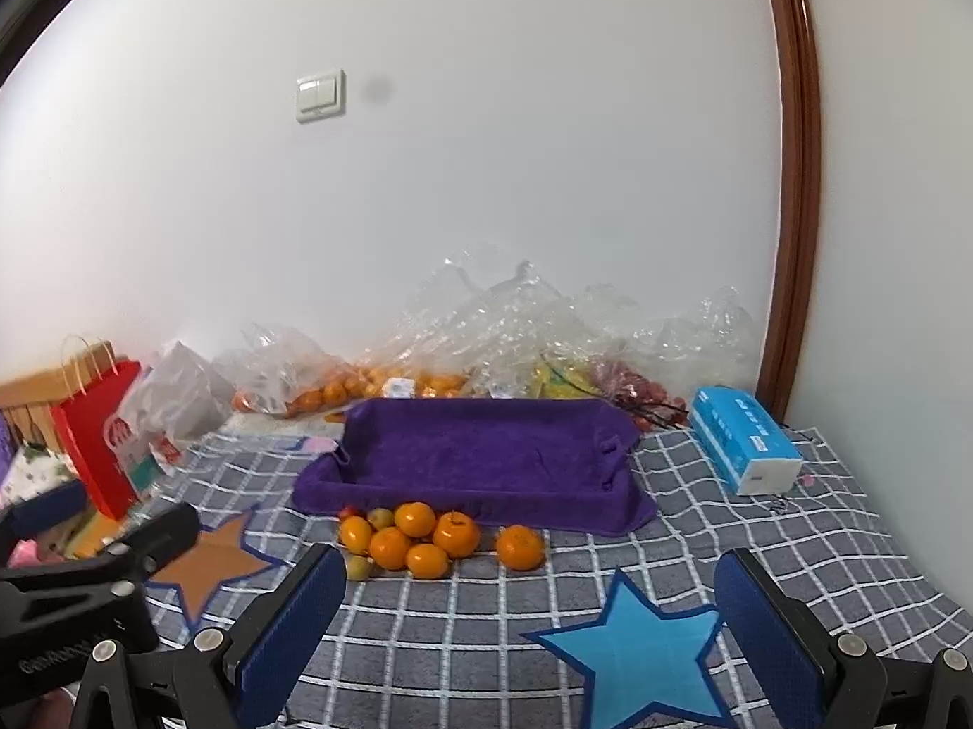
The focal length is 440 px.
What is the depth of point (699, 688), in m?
0.262
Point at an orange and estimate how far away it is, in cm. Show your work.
Location: (520, 547)
Endpoints: (495, 548), (543, 548)
Size in pixels = 543 - 495 = 48 px
True size ≈ 4.3 cm
Distance = focal length × true size / size in pixels = 440 × 4.3 / 48 = 39.4 cm
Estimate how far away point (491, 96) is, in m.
0.526
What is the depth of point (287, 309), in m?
0.676
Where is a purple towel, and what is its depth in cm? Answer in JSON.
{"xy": [500, 461], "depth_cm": 52.1}
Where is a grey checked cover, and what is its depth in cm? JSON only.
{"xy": [422, 715], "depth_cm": 24.7}
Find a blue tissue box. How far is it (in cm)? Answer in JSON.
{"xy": [754, 458], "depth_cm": 42.6}
